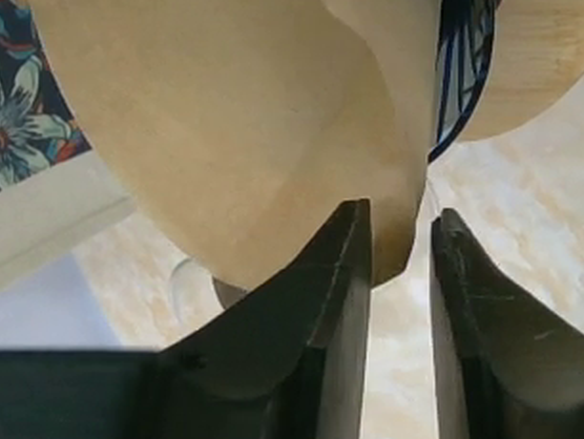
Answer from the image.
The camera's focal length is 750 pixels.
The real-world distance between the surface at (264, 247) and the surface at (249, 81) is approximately 3.6 cm.
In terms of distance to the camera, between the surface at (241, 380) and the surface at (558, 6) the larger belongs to the surface at (558, 6).
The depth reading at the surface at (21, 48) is 42.8 cm.
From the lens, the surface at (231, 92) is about 16.1 cm away.
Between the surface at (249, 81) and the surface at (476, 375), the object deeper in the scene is the surface at (249, 81).
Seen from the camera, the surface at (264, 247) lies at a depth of 16.5 cm.
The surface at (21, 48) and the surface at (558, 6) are 32.9 cm apart.
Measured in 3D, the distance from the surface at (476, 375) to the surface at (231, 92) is 10.5 cm.
